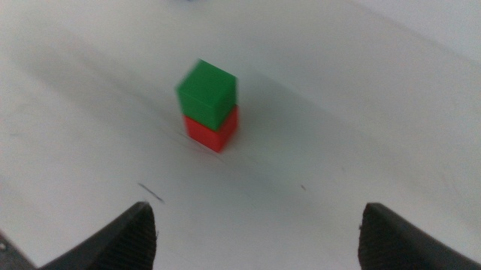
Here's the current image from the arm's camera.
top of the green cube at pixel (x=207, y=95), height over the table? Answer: 10.3 centimeters
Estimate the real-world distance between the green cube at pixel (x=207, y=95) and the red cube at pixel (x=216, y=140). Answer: 7.4 centimeters
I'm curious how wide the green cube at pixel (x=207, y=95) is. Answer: 6.8 centimeters
